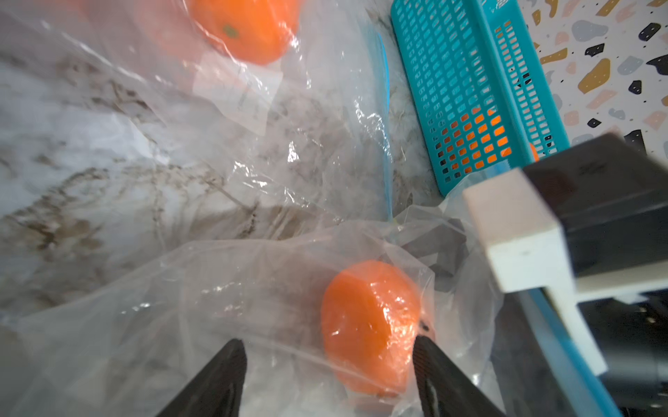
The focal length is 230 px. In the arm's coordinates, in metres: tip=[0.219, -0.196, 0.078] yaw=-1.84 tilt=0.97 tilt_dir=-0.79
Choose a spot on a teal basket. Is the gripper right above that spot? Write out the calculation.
Teal basket: pixel (490, 119)
Going straight down, the gripper lands at: (270, 333)
Offset right in the image ≈ 0.178 m
Offset up in the image ≈ 0.178 m
Image right, in the arm's axes = (cos(yaw), sin(yaw)) = (cos(-1.84), sin(-1.84)) = (-0.266, -0.964)
Image up, in the arm's axes = (-sin(yaw), cos(yaw)) = (0.964, -0.266)
Move = offset right × image right + offset up × image up = 0.178 × (-0.266, -0.964) + 0.178 × (0.964, -0.266) = (0.124, -0.219) m
Target = tip + move = (0.219, -0.196) + (0.124, -0.219) = (0.343, -0.415) m
Length of the move = √(0.124² + (-0.219)²) = 0.252 m
Lined up (within 0.02 m)? 0.252 ≥ 0.02, so no
